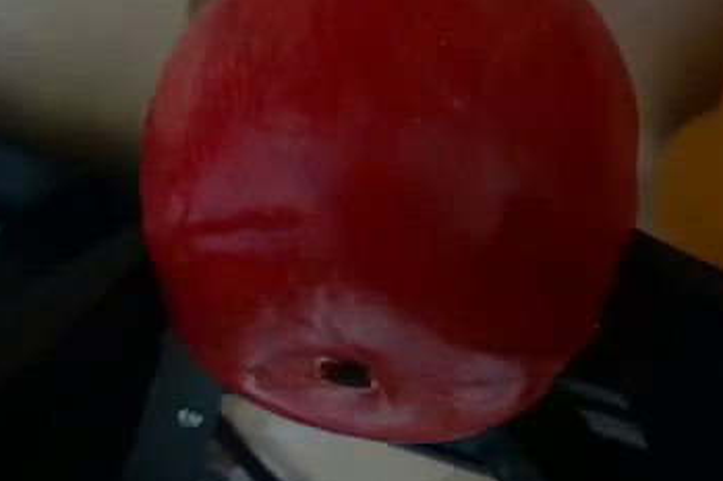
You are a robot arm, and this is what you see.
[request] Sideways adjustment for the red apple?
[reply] 0.4 cm to the left
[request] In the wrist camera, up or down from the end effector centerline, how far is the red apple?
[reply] 2.5 cm up
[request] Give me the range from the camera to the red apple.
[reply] ~7.8 cm
